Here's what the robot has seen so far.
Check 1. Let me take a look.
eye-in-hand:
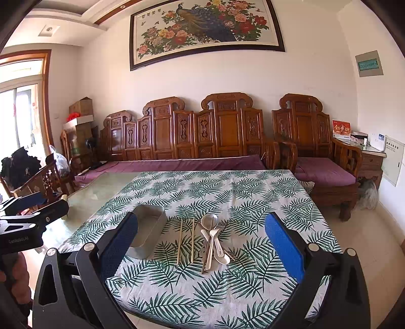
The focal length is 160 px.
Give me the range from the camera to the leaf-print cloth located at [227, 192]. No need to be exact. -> 0.7 m
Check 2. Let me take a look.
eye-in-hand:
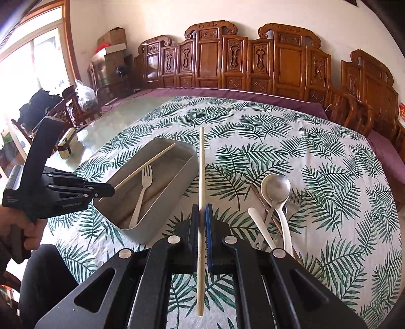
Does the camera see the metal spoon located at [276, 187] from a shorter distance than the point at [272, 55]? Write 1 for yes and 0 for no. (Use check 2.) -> 1
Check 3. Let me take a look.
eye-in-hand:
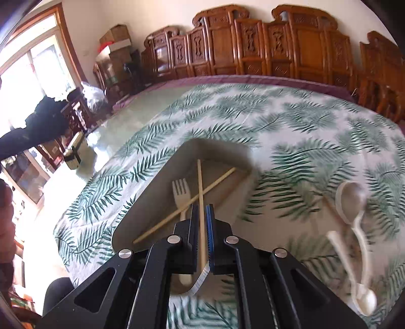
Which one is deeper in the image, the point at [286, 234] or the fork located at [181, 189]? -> The fork located at [181, 189]
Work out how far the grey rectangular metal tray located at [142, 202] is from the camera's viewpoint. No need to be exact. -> 0.2 m
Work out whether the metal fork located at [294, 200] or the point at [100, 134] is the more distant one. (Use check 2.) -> The point at [100, 134]
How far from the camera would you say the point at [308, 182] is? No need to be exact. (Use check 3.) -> 0.2 m
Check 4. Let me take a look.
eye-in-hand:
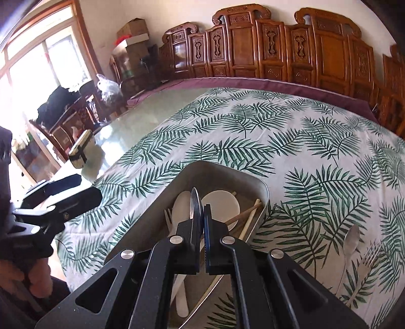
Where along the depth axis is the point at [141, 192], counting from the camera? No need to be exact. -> 0.3 m
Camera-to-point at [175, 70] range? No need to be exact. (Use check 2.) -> 1.3 m
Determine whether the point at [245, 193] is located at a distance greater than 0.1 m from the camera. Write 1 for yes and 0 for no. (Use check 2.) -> 1
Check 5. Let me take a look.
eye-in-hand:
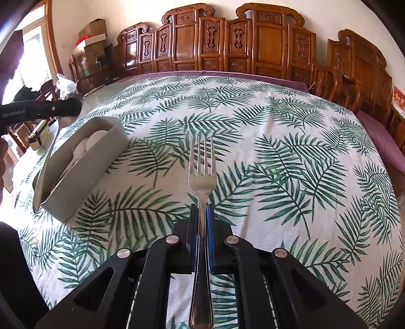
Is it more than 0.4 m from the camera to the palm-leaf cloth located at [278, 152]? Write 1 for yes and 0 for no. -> 0
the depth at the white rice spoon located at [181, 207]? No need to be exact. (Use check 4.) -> 0.2 m
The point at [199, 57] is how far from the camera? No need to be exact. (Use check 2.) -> 1.2 m
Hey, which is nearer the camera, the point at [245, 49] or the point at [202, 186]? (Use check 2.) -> The point at [202, 186]
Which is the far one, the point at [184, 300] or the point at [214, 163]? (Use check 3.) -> The point at [214, 163]
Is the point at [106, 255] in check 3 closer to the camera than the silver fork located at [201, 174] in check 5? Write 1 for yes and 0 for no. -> 0
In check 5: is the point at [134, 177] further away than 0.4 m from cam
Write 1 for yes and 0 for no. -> 0
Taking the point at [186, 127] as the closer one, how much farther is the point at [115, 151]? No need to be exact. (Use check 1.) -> 0.3 m
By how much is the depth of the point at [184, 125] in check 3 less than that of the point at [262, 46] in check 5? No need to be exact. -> 0.4 m
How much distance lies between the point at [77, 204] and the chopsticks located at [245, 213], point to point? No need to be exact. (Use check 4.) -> 0.2 m
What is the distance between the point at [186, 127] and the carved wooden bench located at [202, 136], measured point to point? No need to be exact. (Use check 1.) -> 0.2 m
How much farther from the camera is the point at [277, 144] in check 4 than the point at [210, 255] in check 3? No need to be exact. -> 0.2 m
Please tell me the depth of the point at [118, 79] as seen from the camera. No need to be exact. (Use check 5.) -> 1.4 m
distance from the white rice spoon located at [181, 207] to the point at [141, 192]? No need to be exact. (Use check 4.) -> 0.1 m
